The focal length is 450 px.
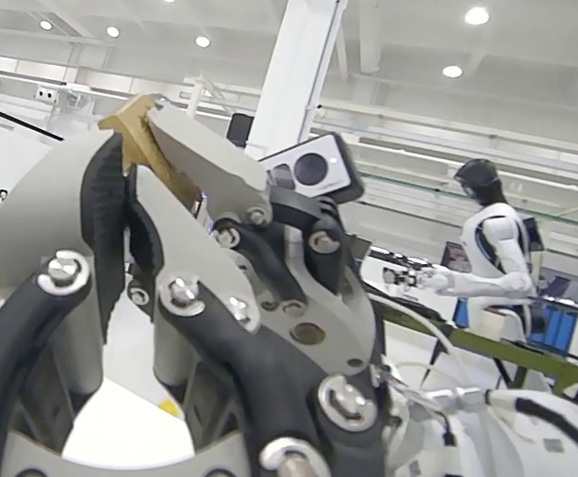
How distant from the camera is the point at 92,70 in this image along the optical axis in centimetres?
648.4

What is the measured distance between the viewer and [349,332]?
24.4 centimetres

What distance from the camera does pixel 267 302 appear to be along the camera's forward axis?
230 mm

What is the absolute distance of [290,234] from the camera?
0.224m

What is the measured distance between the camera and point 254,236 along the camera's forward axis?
212 millimetres

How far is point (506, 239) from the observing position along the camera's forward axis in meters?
2.356

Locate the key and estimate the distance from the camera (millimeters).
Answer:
(136,127), 160 millimeters

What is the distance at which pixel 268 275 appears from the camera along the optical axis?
22.2 centimetres
